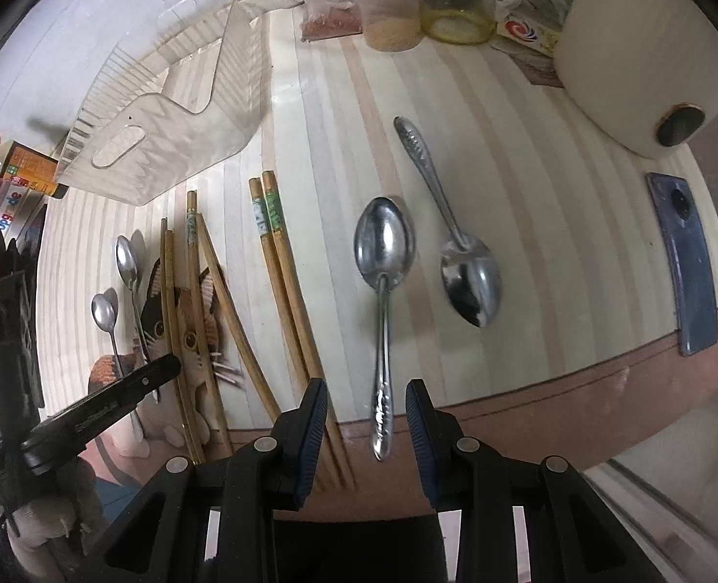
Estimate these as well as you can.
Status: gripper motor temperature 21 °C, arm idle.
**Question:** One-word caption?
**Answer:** Utensils

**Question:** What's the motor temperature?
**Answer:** 21 °C

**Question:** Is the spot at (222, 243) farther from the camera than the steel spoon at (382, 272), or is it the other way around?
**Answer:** spot at (222, 243)

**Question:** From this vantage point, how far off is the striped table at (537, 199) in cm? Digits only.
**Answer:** 17.3

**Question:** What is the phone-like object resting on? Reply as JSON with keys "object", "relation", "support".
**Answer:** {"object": "phone-like object", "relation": "on", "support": "striped table"}

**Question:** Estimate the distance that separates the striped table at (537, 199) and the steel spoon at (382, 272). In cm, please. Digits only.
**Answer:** 12.0

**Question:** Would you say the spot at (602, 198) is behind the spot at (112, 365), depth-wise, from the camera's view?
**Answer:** No.

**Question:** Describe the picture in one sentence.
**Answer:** Metal spoons and wooden chopsticks are laid out on a striped tabletop, with a clear plastic basket, a phone and a white appliance around them and black gripper jaws in the foreground.

